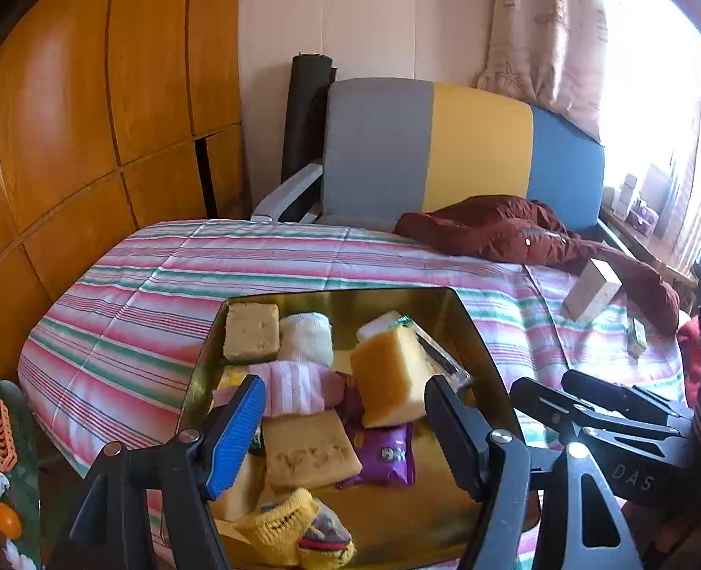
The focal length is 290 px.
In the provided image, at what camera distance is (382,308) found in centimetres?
34.0

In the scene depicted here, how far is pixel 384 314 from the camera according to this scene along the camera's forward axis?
1.127ft

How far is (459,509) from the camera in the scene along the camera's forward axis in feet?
0.569

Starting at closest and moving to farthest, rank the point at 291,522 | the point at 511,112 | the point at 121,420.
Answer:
the point at 291,522 < the point at 121,420 < the point at 511,112

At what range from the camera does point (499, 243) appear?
0.436 metres

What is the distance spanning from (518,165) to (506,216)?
49.2 cm

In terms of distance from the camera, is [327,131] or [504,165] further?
[327,131]

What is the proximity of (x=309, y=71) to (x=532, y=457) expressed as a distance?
4.062 feet

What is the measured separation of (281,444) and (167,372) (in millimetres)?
191

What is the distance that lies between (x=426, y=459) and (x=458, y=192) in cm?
90.4

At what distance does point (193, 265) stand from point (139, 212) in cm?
51.1

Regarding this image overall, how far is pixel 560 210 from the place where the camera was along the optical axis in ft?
2.737

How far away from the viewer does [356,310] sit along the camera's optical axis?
338mm

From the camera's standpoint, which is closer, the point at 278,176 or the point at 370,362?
the point at 370,362

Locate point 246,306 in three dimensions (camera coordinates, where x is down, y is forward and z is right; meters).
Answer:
(0.023, 0.309, -0.119)

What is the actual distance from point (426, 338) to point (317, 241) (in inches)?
11.76

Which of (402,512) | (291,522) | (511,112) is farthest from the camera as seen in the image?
(511,112)

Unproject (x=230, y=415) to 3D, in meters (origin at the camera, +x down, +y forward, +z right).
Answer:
(0.046, 0.086, -0.042)

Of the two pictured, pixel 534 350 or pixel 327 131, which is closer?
pixel 534 350

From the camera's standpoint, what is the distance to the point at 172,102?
2.298 ft

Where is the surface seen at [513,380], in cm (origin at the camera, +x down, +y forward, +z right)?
(10.6, 27.6, 18.8)

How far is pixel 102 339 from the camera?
0.303 m

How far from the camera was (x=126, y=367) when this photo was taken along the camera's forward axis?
0.272 m
